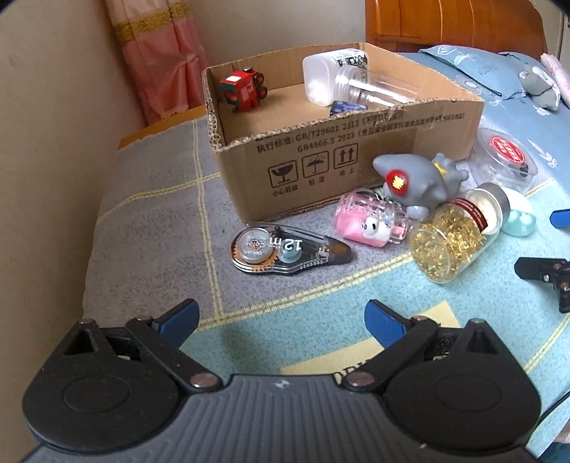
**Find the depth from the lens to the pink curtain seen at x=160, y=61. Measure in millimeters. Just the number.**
555

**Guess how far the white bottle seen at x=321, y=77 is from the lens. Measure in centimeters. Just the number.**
26.6

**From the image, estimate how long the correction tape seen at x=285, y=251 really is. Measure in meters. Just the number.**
0.087

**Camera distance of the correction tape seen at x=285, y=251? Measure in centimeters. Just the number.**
18.2

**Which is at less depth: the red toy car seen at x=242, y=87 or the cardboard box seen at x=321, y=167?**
cardboard box

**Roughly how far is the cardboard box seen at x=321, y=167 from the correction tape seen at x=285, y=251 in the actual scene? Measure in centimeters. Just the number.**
6.5

